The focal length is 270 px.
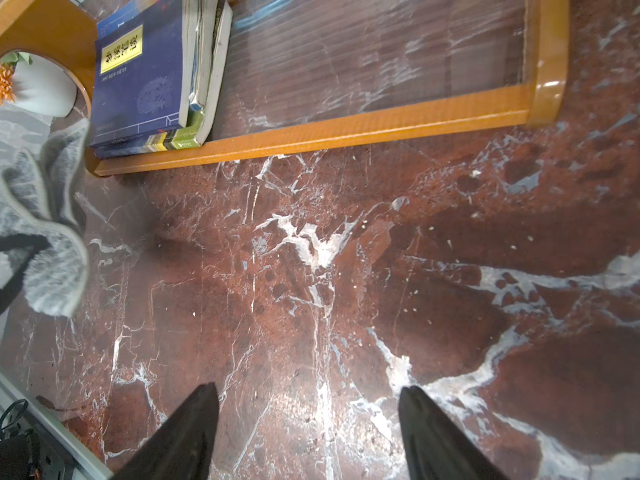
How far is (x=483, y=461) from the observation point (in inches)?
2.47

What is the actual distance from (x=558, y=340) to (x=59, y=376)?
563 millimetres

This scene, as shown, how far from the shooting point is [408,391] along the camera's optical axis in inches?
3.53

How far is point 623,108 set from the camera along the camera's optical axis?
0.495 feet

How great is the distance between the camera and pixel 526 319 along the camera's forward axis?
0.15 meters

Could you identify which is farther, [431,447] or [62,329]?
[62,329]

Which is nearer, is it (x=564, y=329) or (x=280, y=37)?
(x=564, y=329)

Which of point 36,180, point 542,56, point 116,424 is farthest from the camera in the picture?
point 116,424

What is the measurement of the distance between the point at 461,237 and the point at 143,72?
343mm

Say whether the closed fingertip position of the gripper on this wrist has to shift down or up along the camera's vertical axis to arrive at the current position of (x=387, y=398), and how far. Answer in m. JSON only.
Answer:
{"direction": "down", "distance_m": 0.045}

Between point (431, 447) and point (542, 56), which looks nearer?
point (431, 447)

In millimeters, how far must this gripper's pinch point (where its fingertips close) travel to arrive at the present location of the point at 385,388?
105

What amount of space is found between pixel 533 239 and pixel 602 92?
0.271 ft

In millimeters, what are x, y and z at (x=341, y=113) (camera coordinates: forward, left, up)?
(225, -17, 98)

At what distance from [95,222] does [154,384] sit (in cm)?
25.5

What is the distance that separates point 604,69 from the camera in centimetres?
15.7

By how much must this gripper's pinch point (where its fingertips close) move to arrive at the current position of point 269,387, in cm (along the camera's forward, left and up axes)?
(12.2, 3.7, -6.1)

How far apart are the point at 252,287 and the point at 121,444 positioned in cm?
23.9

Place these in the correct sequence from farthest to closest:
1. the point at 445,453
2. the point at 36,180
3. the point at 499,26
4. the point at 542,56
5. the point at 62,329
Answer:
the point at 62,329 → the point at 36,180 → the point at 499,26 → the point at 542,56 → the point at 445,453

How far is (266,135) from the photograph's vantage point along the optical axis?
230mm

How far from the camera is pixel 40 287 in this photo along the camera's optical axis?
0.731 ft

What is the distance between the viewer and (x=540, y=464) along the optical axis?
14.3cm

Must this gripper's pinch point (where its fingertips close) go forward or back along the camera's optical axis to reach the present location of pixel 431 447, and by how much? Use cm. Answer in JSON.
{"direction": "back", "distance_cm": 2.2}

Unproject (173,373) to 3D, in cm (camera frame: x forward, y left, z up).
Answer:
(26.7, 15.1, -12.7)

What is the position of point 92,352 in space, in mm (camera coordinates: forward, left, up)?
(338, 300, -138)

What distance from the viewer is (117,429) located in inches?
11.52

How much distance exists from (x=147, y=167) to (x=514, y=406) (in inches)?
14.93
